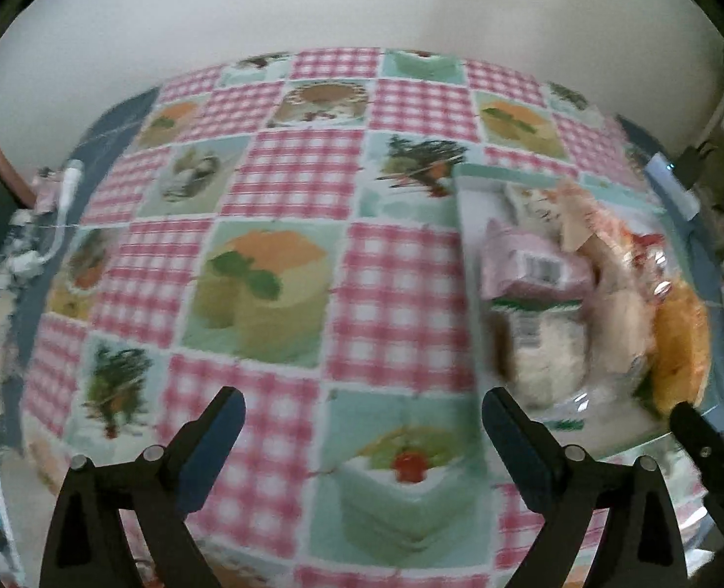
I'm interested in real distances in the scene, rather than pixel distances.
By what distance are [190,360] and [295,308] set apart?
89 mm

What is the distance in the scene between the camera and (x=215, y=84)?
0.341m

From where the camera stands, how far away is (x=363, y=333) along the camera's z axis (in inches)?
7.73

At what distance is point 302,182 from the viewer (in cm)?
25.4

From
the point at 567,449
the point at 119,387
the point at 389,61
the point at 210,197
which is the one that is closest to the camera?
the point at 567,449

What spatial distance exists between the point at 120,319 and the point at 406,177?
11.33 inches

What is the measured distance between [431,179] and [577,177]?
0.180 meters

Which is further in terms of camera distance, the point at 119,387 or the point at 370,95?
the point at 370,95

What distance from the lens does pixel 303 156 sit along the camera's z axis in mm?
268

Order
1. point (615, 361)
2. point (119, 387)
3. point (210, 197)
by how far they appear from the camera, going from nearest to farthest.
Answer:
point (615, 361) → point (119, 387) → point (210, 197)

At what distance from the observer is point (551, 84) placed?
12.74 inches

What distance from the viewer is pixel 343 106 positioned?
302 millimetres

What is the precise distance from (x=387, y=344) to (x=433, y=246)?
83 mm

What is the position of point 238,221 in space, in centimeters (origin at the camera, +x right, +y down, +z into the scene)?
(-10.6, -6.3, 23.9)

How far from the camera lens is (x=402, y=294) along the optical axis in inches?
8.15

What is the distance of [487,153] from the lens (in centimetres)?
26.6

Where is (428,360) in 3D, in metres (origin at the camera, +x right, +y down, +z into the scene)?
(0.043, 0.042, 0.188)

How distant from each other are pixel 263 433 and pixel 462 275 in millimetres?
174

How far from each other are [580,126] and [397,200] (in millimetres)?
330

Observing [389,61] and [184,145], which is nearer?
[184,145]

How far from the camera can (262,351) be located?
193 mm

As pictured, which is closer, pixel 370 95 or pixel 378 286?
pixel 378 286

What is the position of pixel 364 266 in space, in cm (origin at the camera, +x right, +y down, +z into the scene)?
(0.2, -2.0, 21.7)
